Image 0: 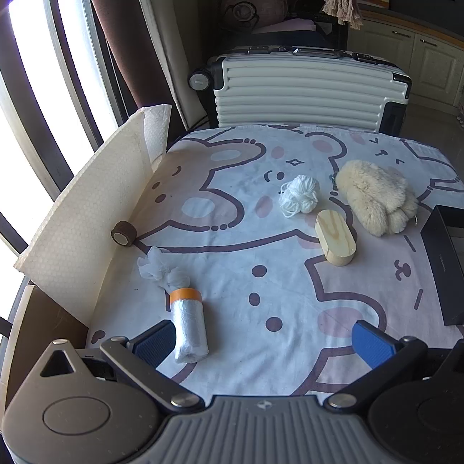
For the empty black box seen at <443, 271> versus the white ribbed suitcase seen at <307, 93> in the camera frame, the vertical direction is down.
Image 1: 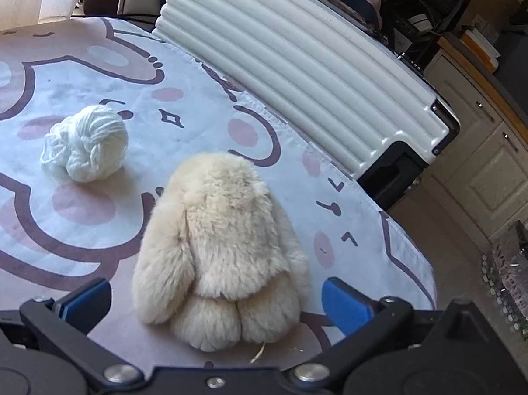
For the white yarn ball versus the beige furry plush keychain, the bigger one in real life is the beige furry plush keychain.
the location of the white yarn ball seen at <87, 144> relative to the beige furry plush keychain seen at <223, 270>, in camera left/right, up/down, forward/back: 0.10m to the left, 0.08m up and 0.04m forward
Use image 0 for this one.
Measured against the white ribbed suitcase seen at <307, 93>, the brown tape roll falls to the left in the image.
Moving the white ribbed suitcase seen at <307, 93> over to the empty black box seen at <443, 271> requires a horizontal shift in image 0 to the right.
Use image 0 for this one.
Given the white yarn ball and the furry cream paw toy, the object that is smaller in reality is the white yarn ball.
